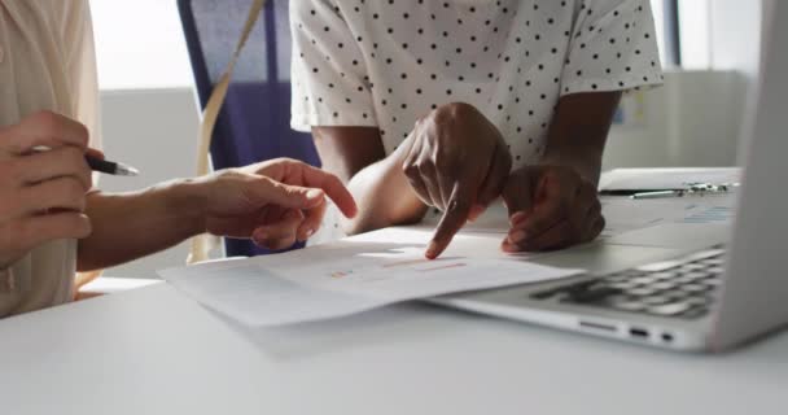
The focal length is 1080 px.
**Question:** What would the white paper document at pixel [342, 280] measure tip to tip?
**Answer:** 26.6 cm

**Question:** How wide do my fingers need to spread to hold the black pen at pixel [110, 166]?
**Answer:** 0.9 cm

